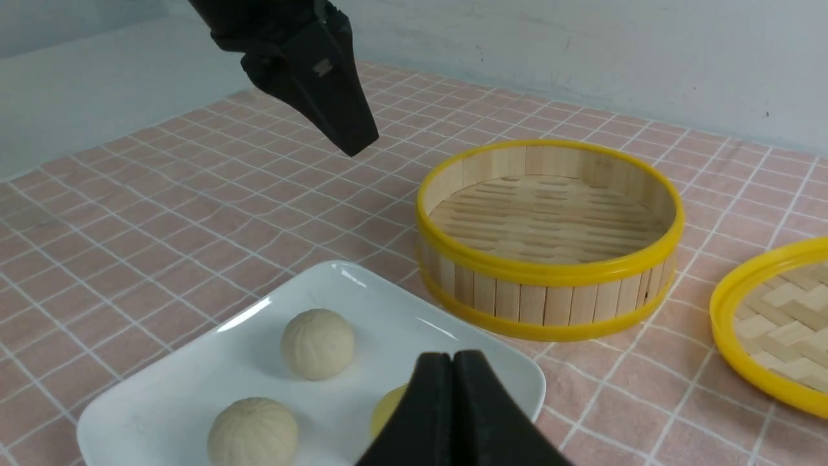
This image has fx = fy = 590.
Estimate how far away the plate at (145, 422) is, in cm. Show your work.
Actual span ≈ 27.9 cm
Opposite edges: (77, 426), (479, 329)
Span in pixels = √((479 - 77)² + (426 - 329)²) = 414 px
Distance = focal length · actual span / span in pixels = 590 · 27.9 / 414 = 39.8 cm
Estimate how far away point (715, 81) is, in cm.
73.8
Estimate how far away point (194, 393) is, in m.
0.426
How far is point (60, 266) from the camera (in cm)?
57.8
